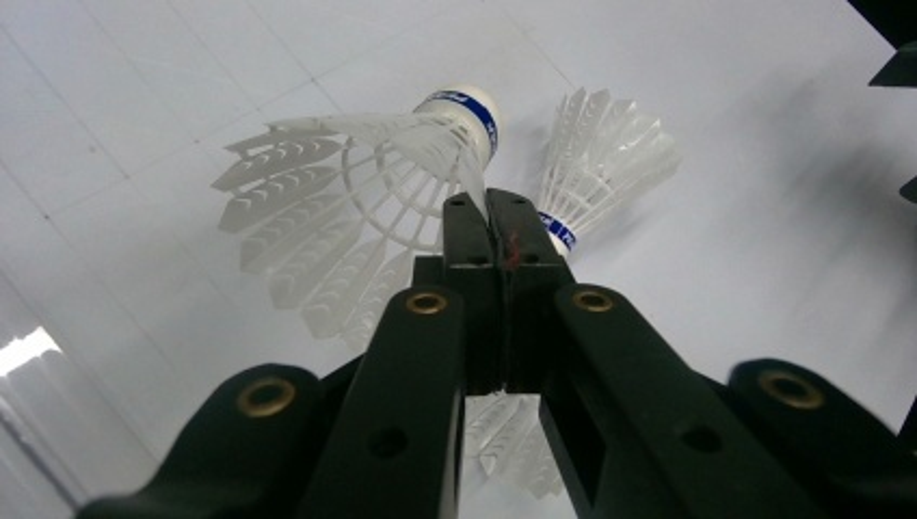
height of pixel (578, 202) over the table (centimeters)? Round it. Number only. 3
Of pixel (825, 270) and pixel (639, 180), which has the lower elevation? pixel (825, 270)
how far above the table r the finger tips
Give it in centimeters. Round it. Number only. 10
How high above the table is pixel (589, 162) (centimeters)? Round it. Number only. 4
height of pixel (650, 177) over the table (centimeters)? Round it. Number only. 4
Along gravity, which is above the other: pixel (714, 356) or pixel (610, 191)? pixel (610, 191)
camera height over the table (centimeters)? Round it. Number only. 20
